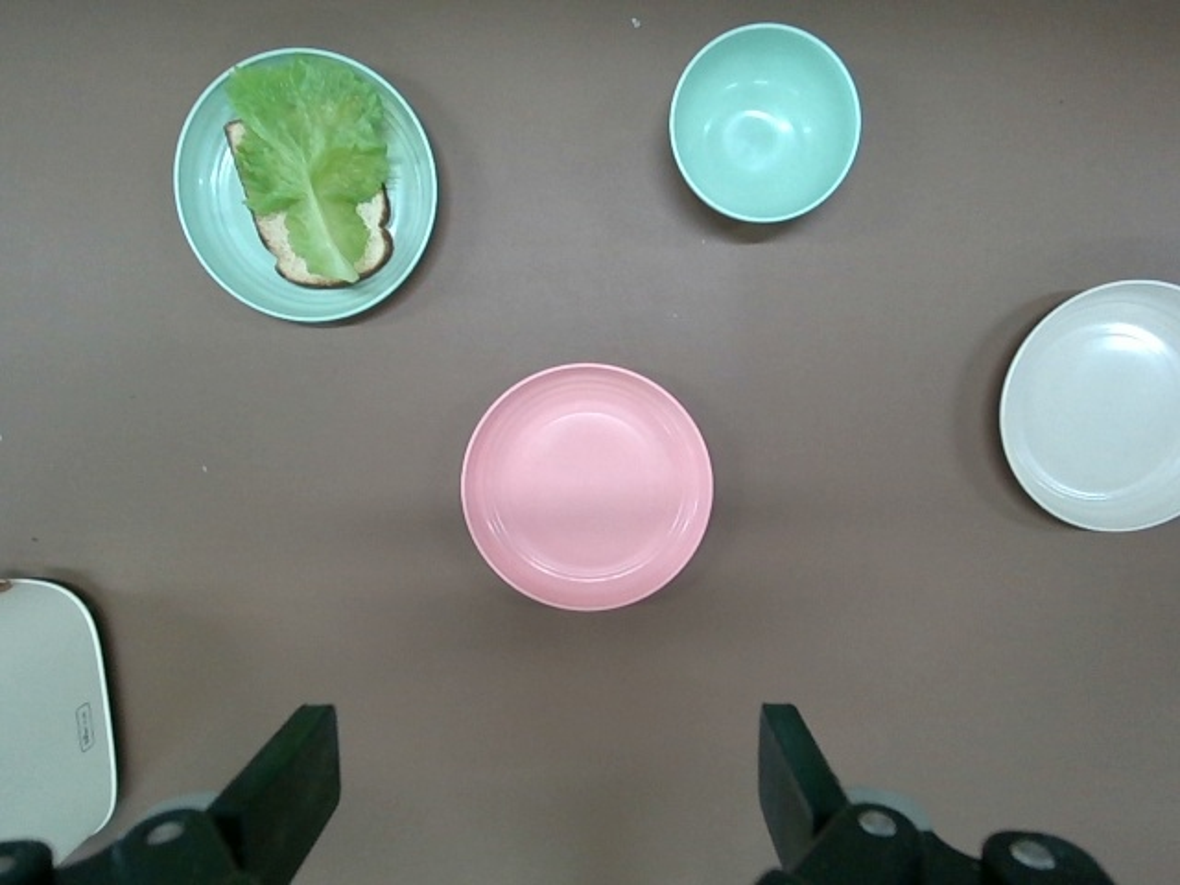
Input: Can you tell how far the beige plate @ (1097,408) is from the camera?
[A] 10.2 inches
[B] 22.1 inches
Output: [B] 22.1 inches
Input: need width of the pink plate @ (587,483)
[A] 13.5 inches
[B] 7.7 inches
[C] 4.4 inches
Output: [B] 7.7 inches
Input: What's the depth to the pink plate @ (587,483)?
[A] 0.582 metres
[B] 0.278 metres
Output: [A] 0.582 metres
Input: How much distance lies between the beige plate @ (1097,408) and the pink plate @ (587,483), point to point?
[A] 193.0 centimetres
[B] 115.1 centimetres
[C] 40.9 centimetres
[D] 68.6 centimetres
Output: [C] 40.9 centimetres
